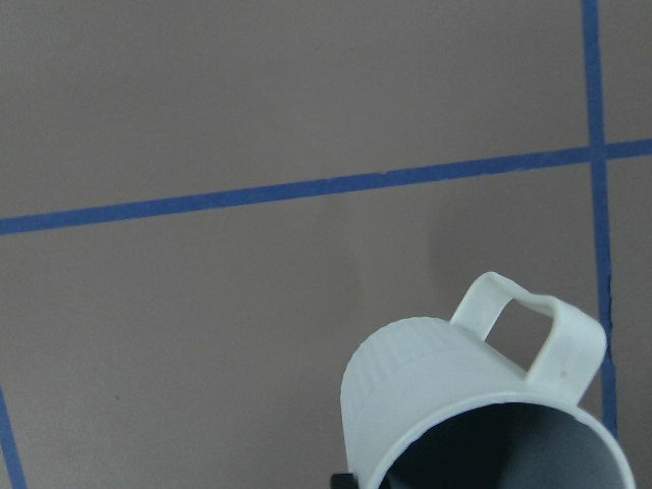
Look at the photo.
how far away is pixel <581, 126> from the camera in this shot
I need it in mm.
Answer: Pixel <581, 126> sits about 287 mm away.
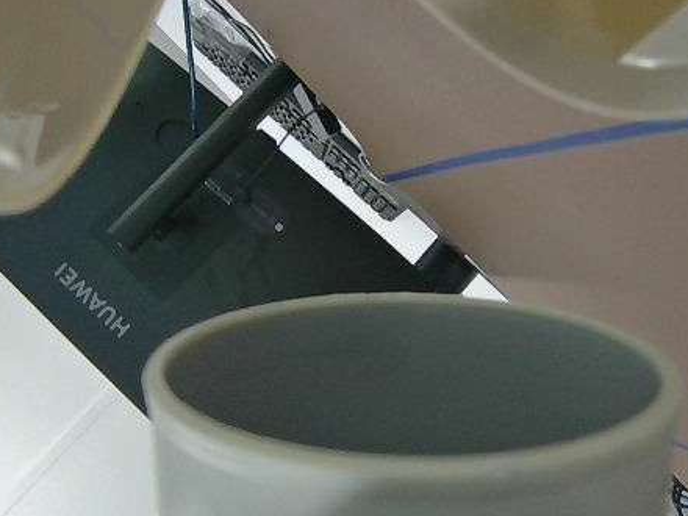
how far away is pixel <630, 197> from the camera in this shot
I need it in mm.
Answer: Pixel <630, 197> sits about 449 mm away.
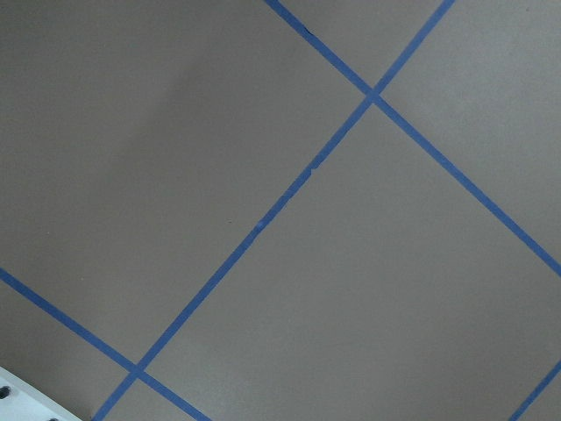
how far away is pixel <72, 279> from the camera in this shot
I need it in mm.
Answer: Pixel <72, 279> sits about 426 mm away.
